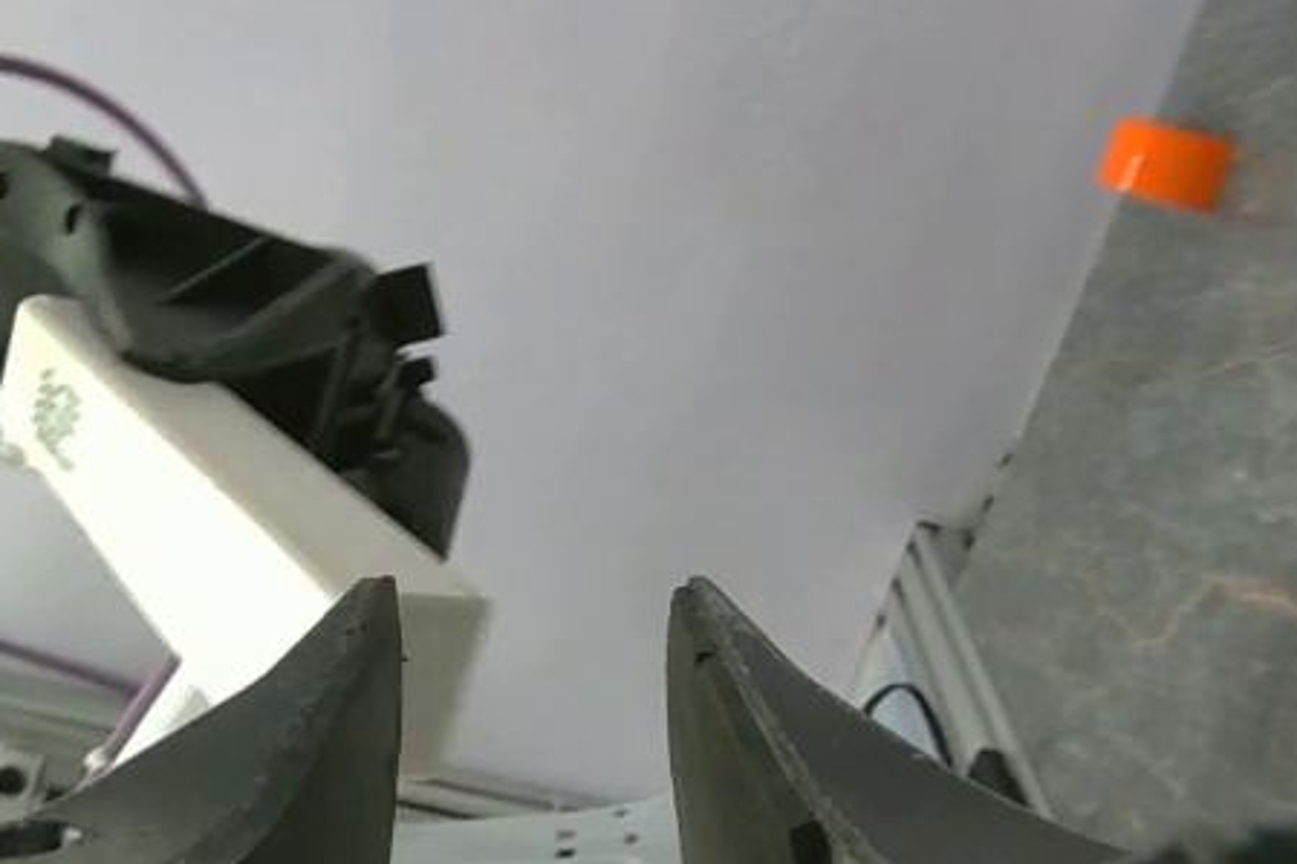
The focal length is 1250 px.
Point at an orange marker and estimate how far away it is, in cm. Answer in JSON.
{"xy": [1168, 160], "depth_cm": 54.8}
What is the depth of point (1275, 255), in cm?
49.5
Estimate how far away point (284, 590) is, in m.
0.173
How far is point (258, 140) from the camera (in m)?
0.736
